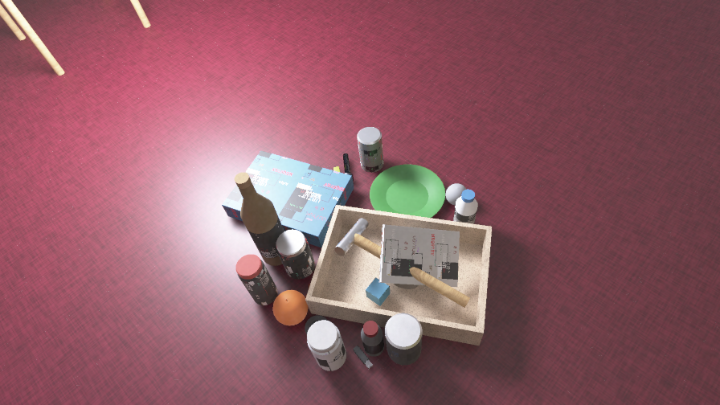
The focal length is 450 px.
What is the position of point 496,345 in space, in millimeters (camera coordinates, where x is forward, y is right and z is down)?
(970, 291, 307)

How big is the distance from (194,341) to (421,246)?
56.2cm

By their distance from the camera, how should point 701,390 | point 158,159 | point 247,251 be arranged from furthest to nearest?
point 158,159 > point 247,251 > point 701,390

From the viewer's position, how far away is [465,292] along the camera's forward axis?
1044mm

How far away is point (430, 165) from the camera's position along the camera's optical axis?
50.54 inches

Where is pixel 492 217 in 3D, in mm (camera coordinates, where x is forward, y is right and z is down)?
(1162, 341, 38)

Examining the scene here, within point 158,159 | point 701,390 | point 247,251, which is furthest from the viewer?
point 158,159

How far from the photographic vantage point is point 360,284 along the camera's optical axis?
42.57 inches

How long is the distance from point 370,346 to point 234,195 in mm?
553

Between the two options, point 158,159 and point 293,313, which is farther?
point 158,159

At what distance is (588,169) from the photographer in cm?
122.4

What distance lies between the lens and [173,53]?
1.725 meters

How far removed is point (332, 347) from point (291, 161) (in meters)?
0.571

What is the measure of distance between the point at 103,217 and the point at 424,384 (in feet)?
3.221

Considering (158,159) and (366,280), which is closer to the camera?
(366,280)

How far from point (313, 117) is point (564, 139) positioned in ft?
2.465

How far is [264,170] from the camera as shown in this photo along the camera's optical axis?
1254 mm

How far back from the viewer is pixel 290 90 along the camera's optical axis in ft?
5.032

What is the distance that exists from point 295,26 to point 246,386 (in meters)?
1.332

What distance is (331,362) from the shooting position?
91.9cm

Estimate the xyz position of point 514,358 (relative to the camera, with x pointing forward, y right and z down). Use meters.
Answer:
(0.951, 0.324, 0.328)

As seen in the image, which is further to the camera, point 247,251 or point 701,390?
point 247,251

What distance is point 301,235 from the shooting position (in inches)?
40.85
